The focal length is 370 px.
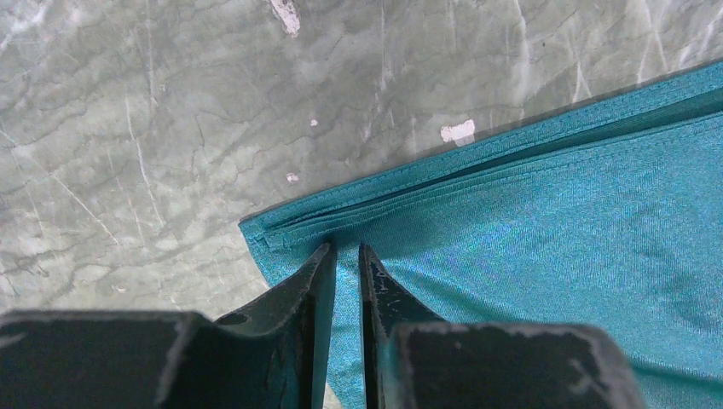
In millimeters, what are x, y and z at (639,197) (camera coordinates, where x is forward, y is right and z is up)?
(136, 104, 4)

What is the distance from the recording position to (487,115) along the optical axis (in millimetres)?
128

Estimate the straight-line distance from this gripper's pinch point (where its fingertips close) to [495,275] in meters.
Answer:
0.063

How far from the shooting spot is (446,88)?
12.4 centimetres

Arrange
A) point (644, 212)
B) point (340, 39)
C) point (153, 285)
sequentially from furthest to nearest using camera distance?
point (153, 285), point (644, 212), point (340, 39)

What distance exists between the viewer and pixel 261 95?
0.126 m

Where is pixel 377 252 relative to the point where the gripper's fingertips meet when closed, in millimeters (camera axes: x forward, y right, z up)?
(2, 13, -1)

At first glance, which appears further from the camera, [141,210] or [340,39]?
[141,210]

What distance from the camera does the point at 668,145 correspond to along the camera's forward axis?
0.419ft

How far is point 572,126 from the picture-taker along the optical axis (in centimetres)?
12.7

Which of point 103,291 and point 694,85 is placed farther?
point 103,291

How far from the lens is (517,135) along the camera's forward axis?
0.422ft

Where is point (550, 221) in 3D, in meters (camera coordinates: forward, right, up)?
(0.141, 0.073, -0.006)

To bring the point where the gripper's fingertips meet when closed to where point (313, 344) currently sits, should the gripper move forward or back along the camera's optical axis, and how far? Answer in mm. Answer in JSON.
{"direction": "back", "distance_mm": 61}

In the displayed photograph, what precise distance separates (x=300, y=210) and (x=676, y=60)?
13.8 centimetres

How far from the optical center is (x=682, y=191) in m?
0.134

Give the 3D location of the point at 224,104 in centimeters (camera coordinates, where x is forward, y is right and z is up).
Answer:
(12.8, -4.7, 3.6)

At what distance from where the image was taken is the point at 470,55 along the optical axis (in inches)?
4.71

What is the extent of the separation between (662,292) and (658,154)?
2.51 inches

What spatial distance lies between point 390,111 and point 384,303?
0.070 meters

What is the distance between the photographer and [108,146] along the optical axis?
135 mm

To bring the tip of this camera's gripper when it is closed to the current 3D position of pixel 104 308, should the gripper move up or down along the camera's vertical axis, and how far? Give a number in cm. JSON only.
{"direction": "down", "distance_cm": 3.0}

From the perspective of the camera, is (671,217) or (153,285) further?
(153,285)

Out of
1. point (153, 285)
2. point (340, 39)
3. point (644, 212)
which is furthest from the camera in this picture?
point (153, 285)

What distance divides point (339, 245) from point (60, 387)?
12.2 cm
